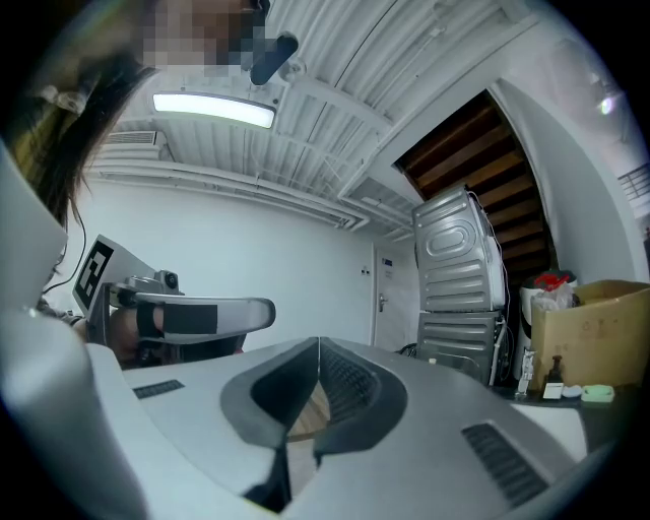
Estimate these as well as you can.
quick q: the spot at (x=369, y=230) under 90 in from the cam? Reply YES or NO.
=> NO.
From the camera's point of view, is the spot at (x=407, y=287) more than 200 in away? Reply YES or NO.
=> NO.
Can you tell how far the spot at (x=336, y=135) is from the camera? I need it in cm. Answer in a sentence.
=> From the viewpoint of this photo, the spot at (x=336, y=135) is 136.6 cm away.
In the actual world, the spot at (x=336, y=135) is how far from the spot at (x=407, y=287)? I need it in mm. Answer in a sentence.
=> The actual distance between the spot at (x=336, y=135) and the spot at (x=407, y=287) is close to 2912 mm.
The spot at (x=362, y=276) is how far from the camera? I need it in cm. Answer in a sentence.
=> In camera coordinates, the spot at (x=362, y=276) has a depth of 252.7 cm.
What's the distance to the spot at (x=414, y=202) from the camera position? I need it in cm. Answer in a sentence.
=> From where the picture was taken, the spot at (x=414, y=202) is about 193.1 cm away.
